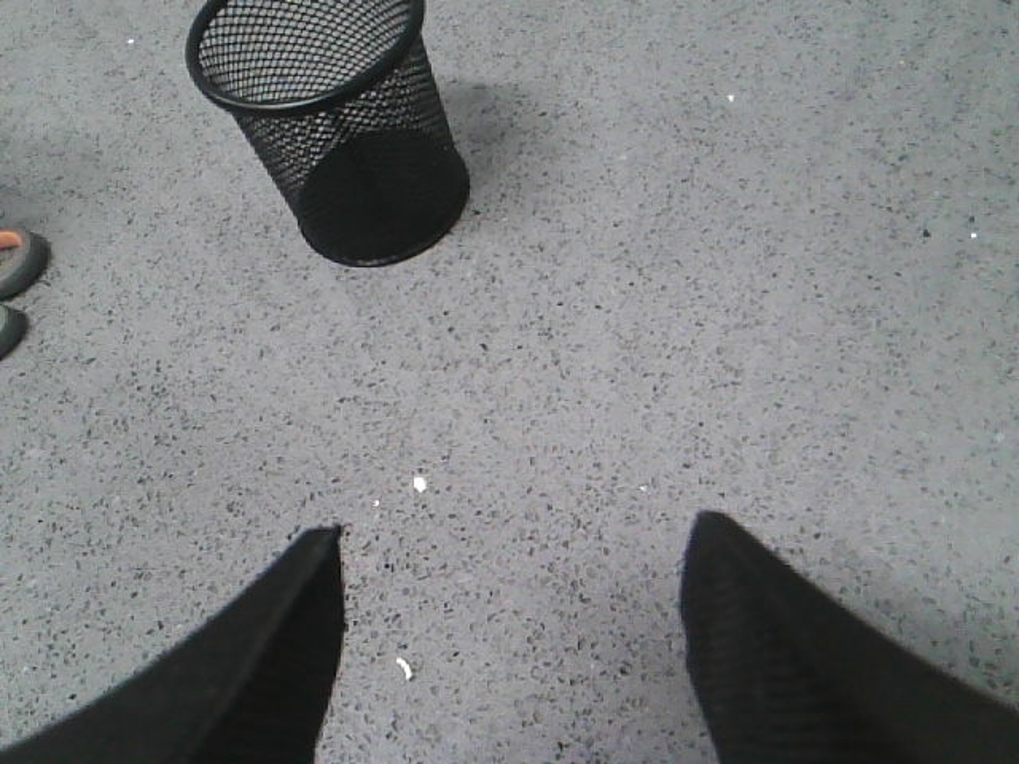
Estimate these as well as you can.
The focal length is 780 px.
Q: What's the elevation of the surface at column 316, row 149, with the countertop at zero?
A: 7.2 centimetres
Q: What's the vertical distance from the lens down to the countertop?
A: 26.8 centimetres
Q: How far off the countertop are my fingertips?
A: 15.2 centimetres
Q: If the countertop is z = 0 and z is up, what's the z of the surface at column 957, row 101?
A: 0.0 centimetres
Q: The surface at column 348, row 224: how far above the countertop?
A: 2.4 centimetres
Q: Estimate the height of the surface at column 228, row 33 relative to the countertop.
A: 8.7 centimetres
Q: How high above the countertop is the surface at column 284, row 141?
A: 7.8 centimetres
